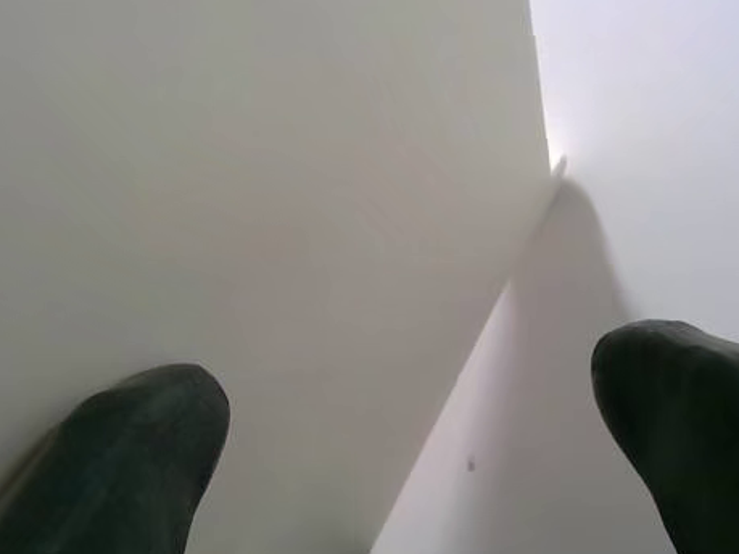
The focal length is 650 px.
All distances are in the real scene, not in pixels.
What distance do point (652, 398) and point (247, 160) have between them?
2.71 inches

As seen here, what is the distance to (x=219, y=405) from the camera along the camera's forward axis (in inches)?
3.56

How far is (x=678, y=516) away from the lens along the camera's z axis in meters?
0.080

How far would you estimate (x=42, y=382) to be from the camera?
8.0cm

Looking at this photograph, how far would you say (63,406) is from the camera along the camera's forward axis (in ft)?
0.274

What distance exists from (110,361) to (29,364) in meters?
0.013

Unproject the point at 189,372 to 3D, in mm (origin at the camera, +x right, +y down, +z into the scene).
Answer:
(-24, 13, 87)

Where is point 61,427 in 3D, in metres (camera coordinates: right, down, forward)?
(-0.035, 0.017, 0.072)

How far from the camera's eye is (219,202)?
0.101 m

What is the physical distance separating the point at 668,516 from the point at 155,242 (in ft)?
0.256

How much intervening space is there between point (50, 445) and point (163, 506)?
0.014 m

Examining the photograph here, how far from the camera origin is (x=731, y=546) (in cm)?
7.0

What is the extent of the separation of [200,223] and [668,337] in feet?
0.224

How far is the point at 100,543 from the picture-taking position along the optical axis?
0.062m

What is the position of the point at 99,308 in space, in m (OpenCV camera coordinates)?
(-0.036, 0.004, 0.087)

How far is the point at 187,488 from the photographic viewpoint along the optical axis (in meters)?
0.081

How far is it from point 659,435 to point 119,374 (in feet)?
0.242

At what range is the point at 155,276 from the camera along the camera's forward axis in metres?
0.094
